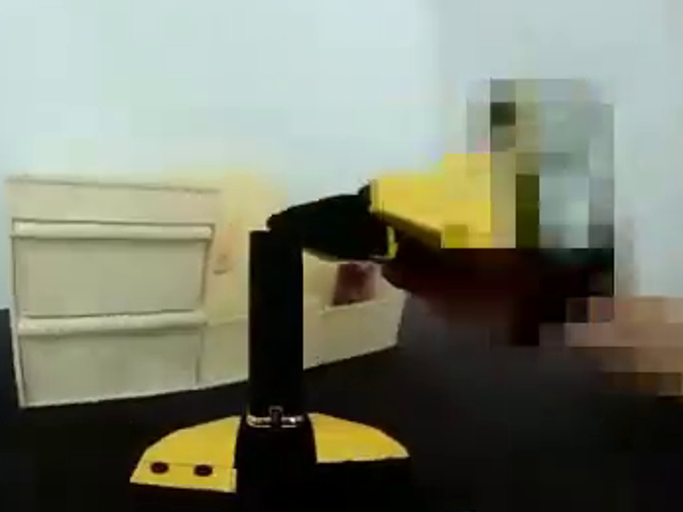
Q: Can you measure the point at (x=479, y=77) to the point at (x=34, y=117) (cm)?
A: 73.5 centimeters
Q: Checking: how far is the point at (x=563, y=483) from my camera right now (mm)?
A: 206 millimeters
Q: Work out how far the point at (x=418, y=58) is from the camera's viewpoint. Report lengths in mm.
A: 728 millimeters
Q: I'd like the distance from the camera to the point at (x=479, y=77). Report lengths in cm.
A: 72.5 centimeters
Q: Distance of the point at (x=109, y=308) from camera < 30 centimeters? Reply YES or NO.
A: YES
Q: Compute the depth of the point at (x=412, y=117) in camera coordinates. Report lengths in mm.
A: 737 millimeters
